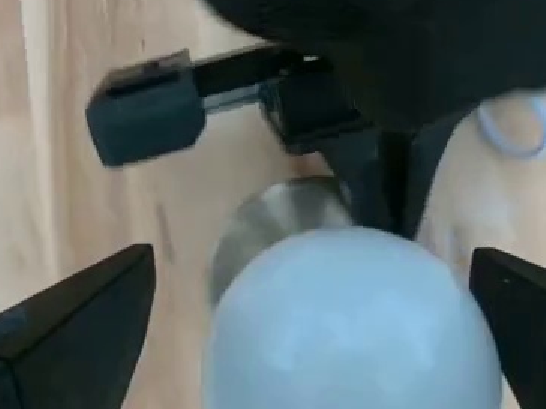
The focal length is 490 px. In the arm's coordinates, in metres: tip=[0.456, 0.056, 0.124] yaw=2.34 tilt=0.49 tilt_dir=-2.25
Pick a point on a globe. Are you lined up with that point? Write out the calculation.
Globe: pixel (350, 333)
Spot straight below the gripper: (319, 261)
Offset right in the picture ≈ 0.004 m
Offset up in the picture ≈ -0.013 m
Picture right, in the arm's axes = (cos(yaw), sin(yaw)) = (cos(2.34), sin(2.34)) = (-0.696, 0.718)
Picture up, in the arm's axes = (-sin(yaw), cos(yaw)) = (-0.718, -0.696)
Move = offset right × picture right + offset up × picture up = 0.004 × (-0.696, 0.718) + (-0.013) × (-0.718, -0.696) = (0.007, 0.012) m
Goal = tip + move = (0.456, 0.056) + (0.007, 0.012) = (0.463, 0.068) m
Distance to move = √(0.007² + 0.012²) = 0.014 m
Lined up (within 0.02 m)? 0.014 < 0.02, so yes
